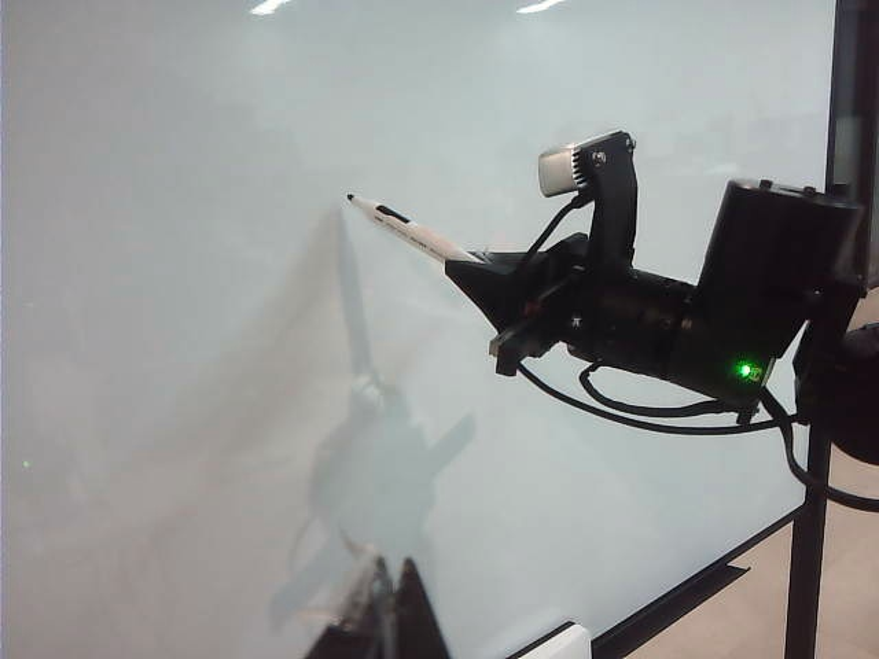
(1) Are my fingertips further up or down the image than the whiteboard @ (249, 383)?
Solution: down
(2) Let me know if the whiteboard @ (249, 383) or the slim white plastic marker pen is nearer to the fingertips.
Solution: the slim white plastic marker pen
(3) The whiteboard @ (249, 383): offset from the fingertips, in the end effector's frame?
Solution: left: 14.3 cm, then down: 17.9 cm, then forward: 32.0 cm
